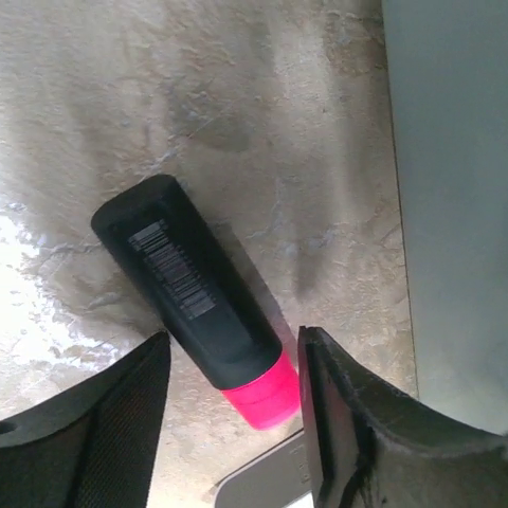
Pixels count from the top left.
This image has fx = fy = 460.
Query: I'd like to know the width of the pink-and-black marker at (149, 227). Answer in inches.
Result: Probably around 1.0 in.
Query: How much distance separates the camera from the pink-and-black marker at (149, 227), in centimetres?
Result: 11.2 cm or so.
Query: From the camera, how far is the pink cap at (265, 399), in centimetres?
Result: About 16.1 cm.
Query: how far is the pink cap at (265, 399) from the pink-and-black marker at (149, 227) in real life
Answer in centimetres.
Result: Looks like 8.1 cm.
